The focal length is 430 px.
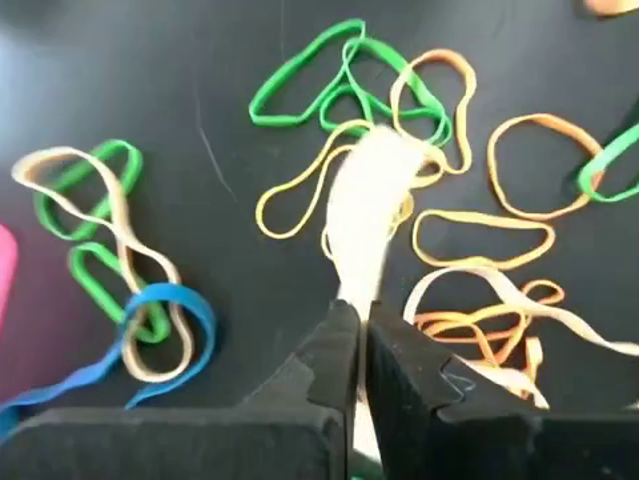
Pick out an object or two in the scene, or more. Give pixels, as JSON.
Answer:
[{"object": "tan rubber band", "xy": [360, 200]}]

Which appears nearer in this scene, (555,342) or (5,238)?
(555,342)

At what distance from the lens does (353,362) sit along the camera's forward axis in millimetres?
75

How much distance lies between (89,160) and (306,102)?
129mm

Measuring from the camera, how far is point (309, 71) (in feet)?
0.803

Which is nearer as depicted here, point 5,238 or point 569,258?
point 569,258

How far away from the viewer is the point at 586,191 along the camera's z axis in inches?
8.80

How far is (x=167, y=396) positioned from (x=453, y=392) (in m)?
0.236

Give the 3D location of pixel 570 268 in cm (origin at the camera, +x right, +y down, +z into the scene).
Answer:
(13.8, 1.6, 23.4)

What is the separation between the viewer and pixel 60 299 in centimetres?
26.1

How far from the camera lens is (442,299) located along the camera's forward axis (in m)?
0.240

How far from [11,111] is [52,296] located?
116mm

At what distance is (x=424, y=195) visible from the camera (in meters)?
0.240

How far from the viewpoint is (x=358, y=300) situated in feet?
0.343

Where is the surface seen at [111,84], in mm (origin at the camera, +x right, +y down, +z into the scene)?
(-124, -92, 256)

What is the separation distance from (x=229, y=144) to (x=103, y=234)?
0.303 feet

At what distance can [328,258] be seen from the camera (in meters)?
0.247
